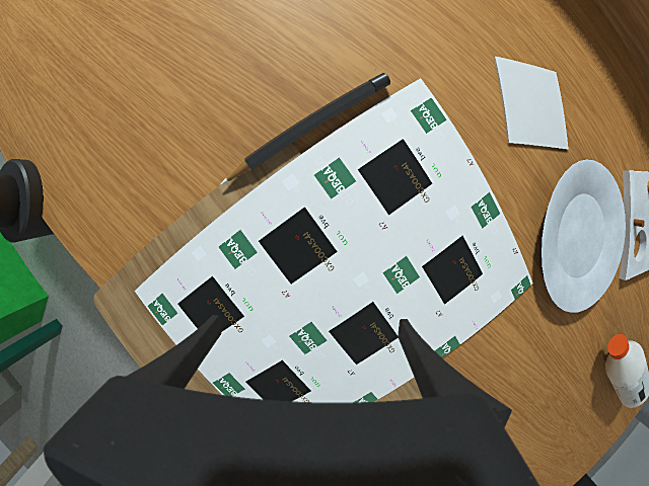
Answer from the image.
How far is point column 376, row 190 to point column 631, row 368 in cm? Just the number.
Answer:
41
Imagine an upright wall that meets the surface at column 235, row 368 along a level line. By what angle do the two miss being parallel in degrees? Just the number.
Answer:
90
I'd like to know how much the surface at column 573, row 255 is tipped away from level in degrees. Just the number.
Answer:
0
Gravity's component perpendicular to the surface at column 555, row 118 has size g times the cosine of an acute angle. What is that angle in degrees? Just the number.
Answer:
0
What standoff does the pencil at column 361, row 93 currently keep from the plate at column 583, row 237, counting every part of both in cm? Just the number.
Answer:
17
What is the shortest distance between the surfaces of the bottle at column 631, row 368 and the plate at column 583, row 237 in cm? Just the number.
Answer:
8
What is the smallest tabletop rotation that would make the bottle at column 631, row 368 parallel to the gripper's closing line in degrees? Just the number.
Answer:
38
